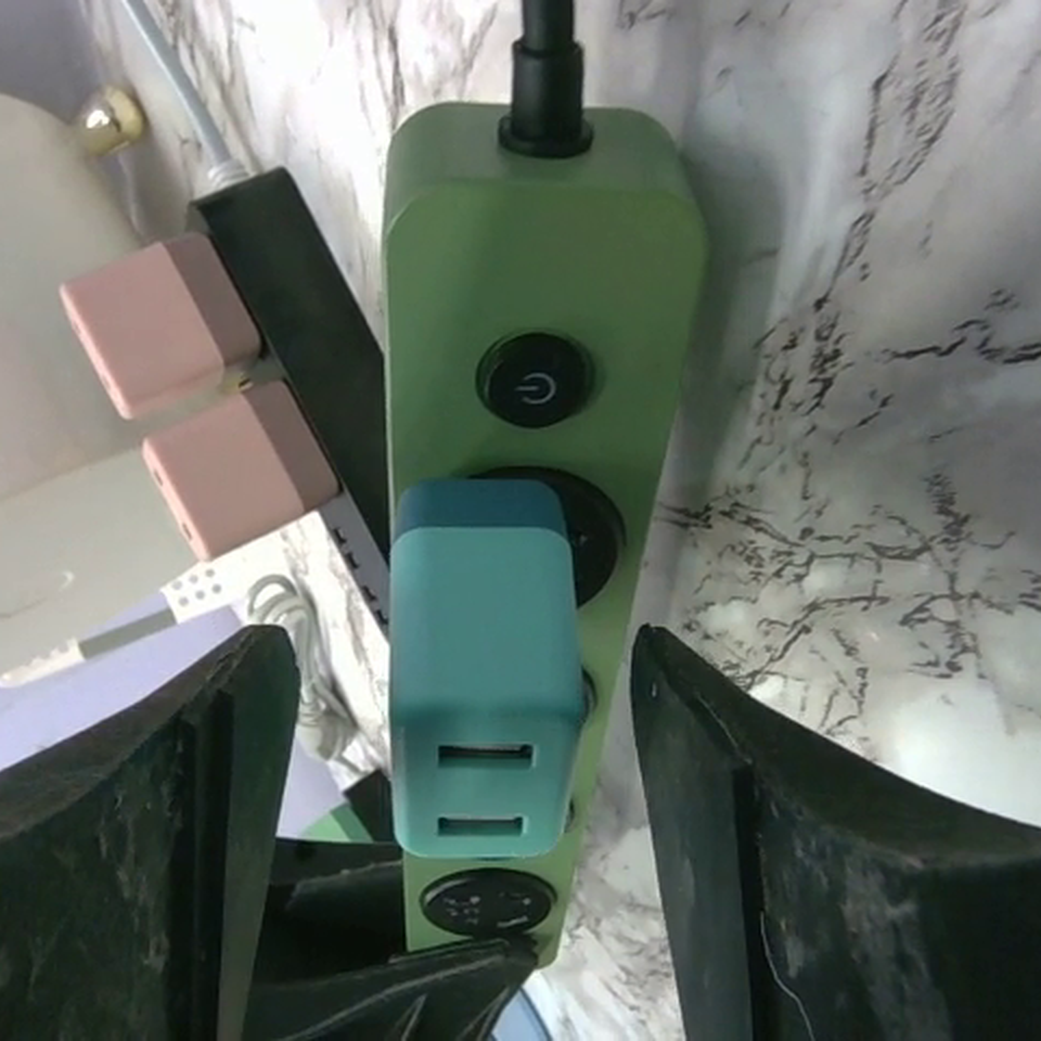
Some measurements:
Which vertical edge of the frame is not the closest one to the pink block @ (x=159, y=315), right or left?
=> right
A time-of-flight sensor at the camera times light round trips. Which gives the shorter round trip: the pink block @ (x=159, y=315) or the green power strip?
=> the green power strip
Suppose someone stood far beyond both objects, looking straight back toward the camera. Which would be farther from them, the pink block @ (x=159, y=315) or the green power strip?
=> the green power strip
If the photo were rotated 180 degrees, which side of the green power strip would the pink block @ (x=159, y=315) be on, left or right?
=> right
